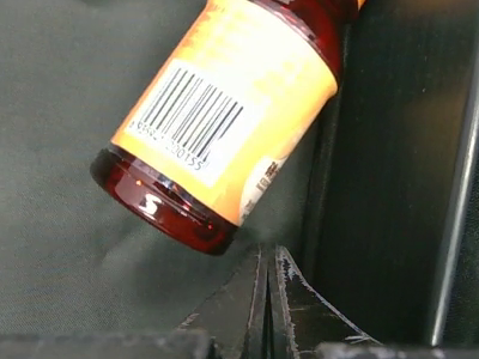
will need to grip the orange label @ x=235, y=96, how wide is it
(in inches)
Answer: 1.6
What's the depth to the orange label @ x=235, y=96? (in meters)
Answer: 0.114
